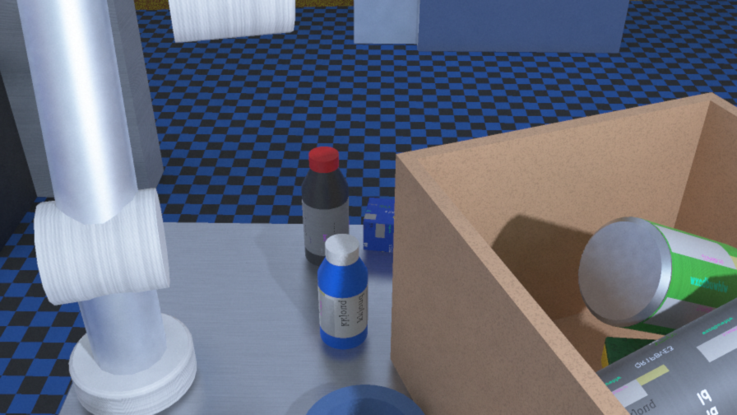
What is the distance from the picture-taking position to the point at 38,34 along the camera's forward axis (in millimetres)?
534

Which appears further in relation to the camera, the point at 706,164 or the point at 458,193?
the point at 706,164

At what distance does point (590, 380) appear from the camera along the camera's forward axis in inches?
15.50

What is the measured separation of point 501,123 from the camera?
2.799 meters

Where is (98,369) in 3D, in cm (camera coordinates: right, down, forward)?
(-22.9, 13.7, 64.7)

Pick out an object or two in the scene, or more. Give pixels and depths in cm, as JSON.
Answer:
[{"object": "can", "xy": [654, 276], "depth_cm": 48.1}, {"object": "bottle", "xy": [343, 293], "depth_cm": 67.6}]

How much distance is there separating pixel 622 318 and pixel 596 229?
21.0cm

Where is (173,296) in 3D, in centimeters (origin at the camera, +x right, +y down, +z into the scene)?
(-19.9, 9.0, 77.6)

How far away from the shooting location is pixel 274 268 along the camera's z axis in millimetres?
814

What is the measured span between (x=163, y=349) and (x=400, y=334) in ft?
0.677

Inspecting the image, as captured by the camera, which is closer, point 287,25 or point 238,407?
point 287,25

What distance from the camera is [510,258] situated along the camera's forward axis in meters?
0.672

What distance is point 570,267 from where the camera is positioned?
70.9cm

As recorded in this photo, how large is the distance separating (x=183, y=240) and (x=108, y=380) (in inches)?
9.47

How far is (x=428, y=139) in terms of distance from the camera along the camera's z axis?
2.698 metres

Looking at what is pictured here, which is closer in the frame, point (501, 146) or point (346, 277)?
point (501, 146)

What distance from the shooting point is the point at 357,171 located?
2.521m

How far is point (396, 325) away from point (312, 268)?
173 millimetres
